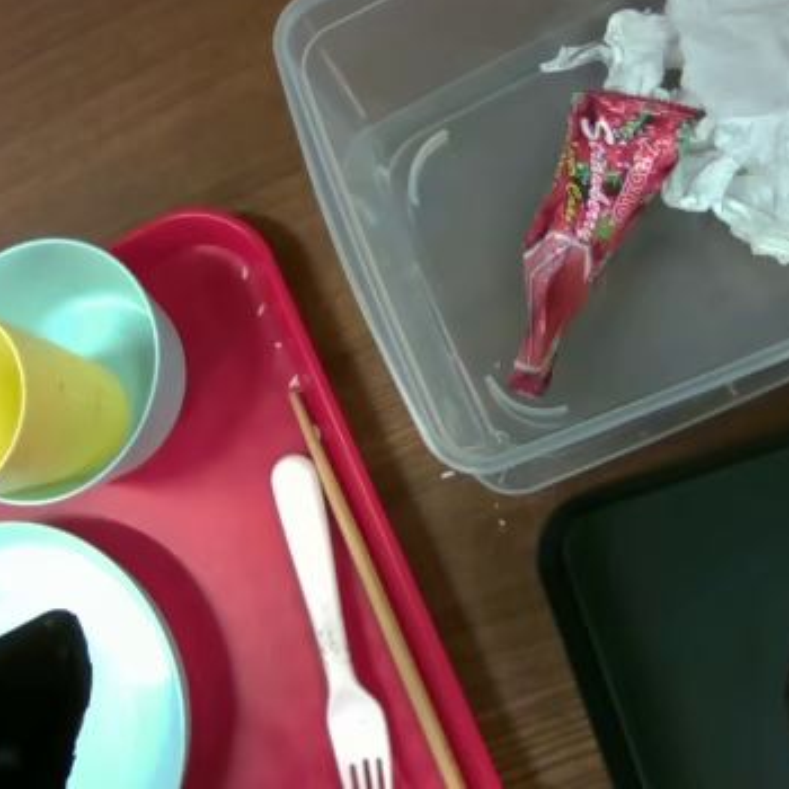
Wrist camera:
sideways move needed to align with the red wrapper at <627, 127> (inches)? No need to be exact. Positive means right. 3
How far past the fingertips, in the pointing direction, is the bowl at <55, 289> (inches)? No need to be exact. 10
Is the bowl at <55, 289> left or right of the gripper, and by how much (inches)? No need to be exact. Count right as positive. -7
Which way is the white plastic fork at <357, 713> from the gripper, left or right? left
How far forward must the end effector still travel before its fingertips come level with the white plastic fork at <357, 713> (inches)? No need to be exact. 6
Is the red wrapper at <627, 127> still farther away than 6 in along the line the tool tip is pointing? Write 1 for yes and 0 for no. 1
